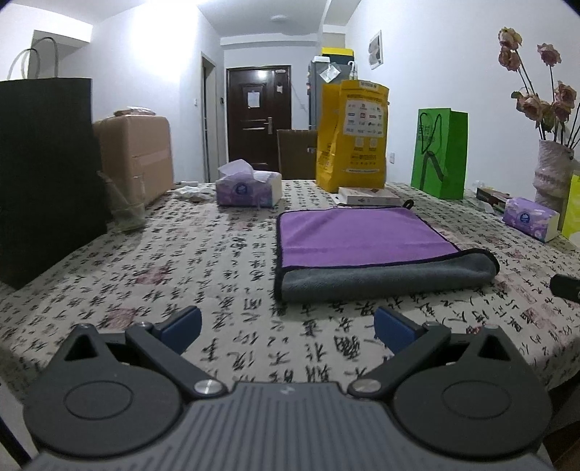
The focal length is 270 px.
Input: Which is farther away in this picture, the cardboard box @ (136, 159) or the point at (430, 360)?
Output: cardboard box @ (136, 159)
Input: distance the green bag @ (440, 154) and the point at (143, 101)
In metres, please.
Output: 2.778
Input: The point at (129, 126) or the point at (150, 99): which one is nearer the camera?
Output: point at (129, 126)
Input: Give a pixel on the purple-and-grey towel, and its distance along the optical axis in metres.
Output: (366, 250), 0.371 m
Input: Find the depth of the point at (195, 217). In metres, please.
Output: 0.521
Input: depth check: the yellow bag vs the point at (128, 84), which is farther
Output: point at (128, 84)
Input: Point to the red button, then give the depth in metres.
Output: not visible
